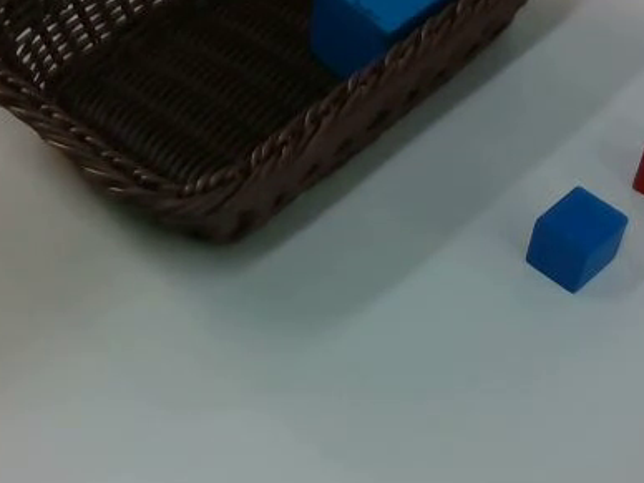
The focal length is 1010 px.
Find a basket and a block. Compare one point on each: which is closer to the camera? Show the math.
Basket: pixel (153, 57), depth ≈ 55.2 cm
Block: pixel (578, 236), depth ≈ 44.2 cm
Depths: 44.2 < 55.2
Closer to the camera: block
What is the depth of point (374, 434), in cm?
41.6
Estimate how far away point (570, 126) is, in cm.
52.5
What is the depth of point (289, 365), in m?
0.44
